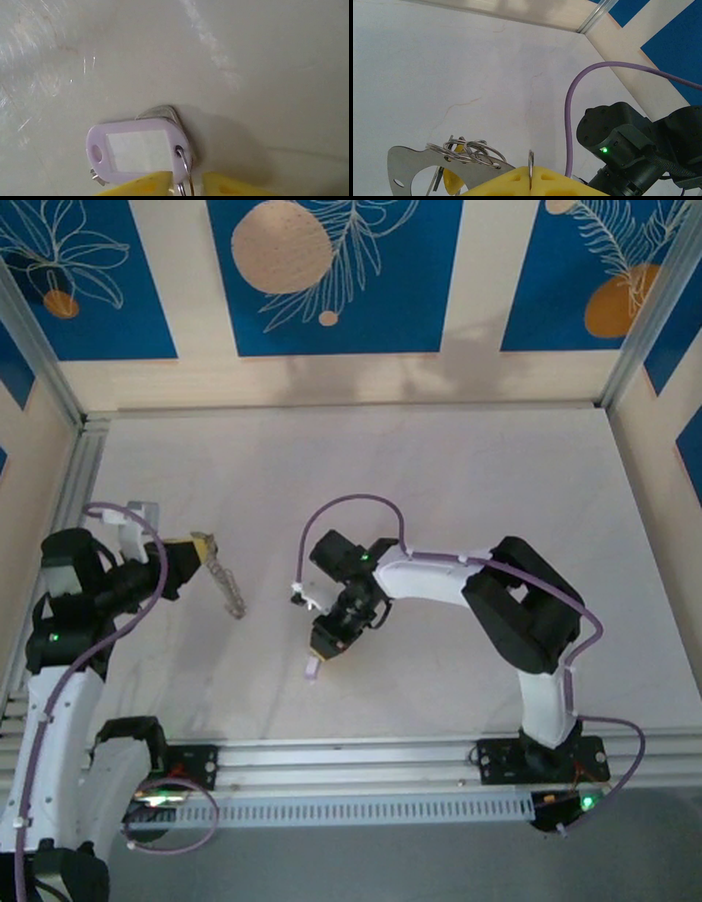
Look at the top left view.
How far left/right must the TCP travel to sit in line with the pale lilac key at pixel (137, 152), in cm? Left 1.8 cm
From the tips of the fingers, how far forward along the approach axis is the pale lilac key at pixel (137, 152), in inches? 0.8 in
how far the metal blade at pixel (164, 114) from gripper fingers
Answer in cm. 2.4 cm
